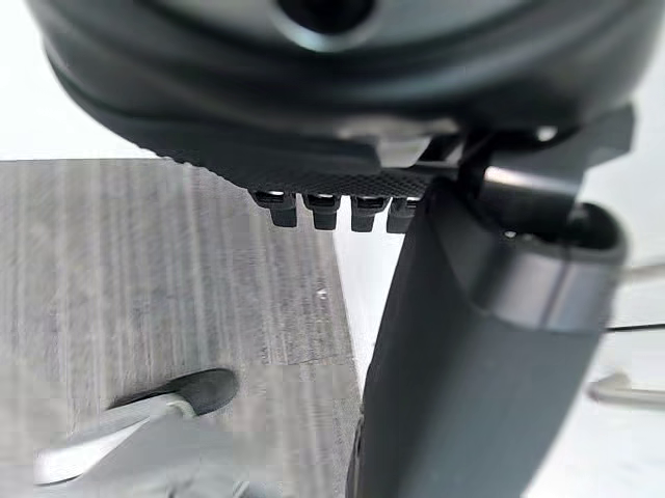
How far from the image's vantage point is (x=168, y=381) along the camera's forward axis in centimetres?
51.1

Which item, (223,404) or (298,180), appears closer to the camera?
(298,180)

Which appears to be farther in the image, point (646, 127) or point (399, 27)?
point (646, 127)

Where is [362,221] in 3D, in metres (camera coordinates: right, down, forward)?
(0.007, -0.018, 0.127)

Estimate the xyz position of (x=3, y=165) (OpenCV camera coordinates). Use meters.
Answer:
(-0.579, -0.171, 0.508)

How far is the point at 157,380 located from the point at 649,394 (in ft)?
1.947

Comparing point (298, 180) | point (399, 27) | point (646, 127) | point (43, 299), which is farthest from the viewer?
point (43, 299)

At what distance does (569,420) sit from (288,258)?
49.5 cm

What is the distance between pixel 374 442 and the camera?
65mm

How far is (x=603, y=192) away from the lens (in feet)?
0.501

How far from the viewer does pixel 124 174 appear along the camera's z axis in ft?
1.833

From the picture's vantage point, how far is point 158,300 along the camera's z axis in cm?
53.0

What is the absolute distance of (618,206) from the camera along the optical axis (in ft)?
0.489

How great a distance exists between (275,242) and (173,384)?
0.978ft

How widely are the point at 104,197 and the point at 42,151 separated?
4.56 inches

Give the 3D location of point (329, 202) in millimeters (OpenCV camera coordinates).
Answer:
(-6, -22, 109)

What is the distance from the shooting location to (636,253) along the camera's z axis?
0.144 m

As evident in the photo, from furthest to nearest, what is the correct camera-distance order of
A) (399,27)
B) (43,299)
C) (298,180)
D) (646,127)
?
(43,299)
(646,127)
(298,180)
(399,27)

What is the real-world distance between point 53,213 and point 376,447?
683 millimetres

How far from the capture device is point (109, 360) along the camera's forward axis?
49.3 cm

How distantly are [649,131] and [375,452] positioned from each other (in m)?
0.178

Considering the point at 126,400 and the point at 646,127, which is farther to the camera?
the point at 126,400

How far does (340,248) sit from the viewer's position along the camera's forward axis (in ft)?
1.991
